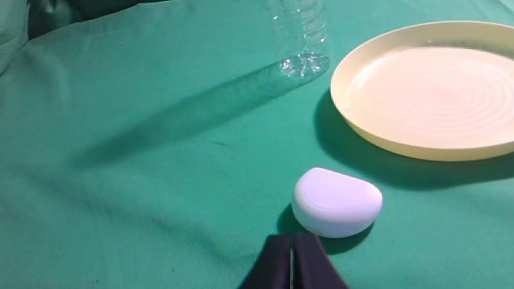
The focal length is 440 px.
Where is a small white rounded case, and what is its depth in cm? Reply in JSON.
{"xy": [336, 202], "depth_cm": 27.4}
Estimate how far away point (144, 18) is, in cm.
64.8
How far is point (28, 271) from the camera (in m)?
0.338
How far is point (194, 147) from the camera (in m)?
0.401
